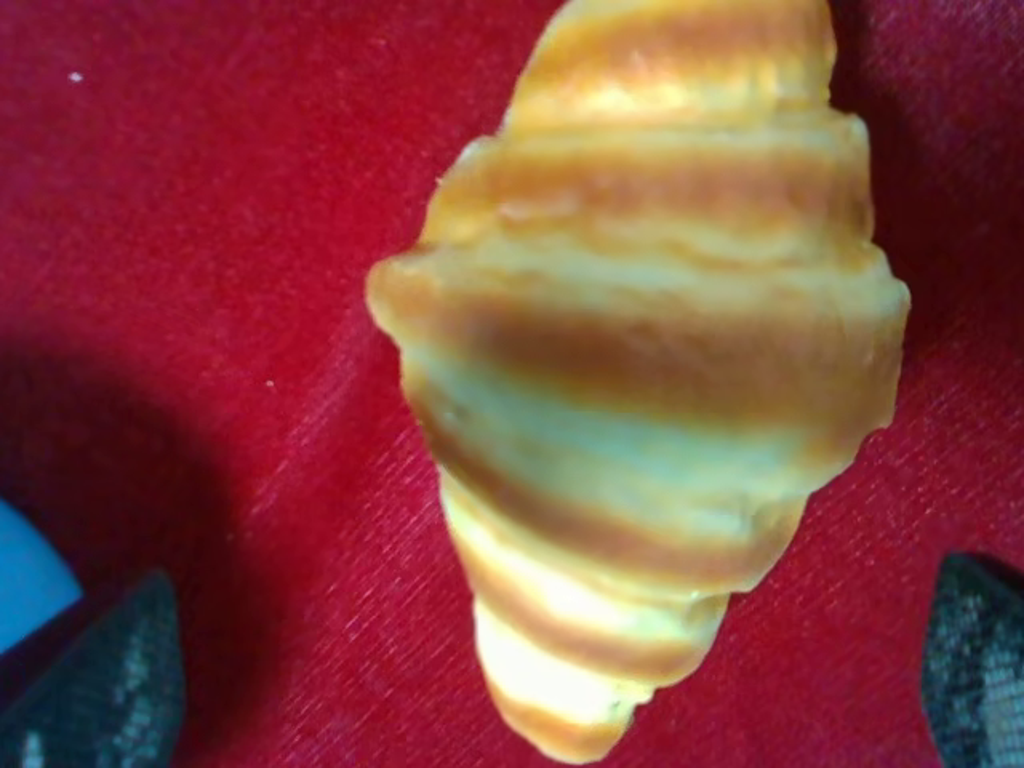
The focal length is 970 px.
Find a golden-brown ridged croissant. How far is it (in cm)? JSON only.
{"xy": [640, 368], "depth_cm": 13.0}
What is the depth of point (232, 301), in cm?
18.5
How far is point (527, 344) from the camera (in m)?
0.13
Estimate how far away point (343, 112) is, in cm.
17.2
